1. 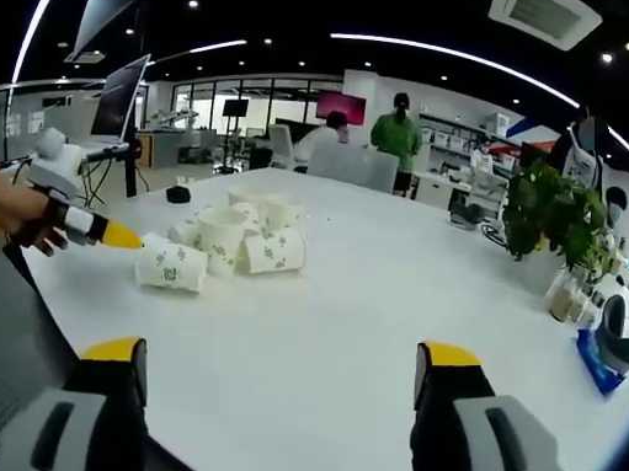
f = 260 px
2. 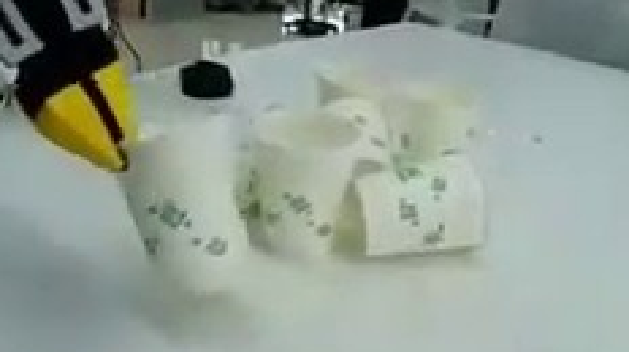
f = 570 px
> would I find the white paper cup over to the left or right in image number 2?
Right.
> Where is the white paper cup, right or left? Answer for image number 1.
Left.
